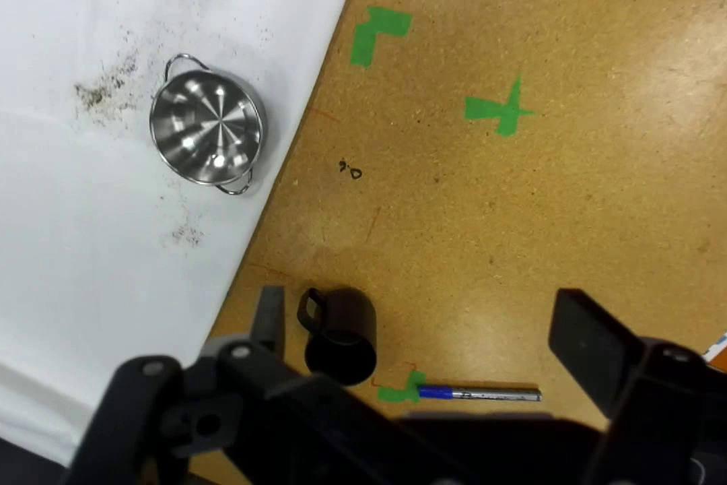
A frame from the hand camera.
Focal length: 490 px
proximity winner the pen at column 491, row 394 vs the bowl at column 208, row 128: The bowl
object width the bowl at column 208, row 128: 4.6 inches
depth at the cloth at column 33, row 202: 24.3 inches
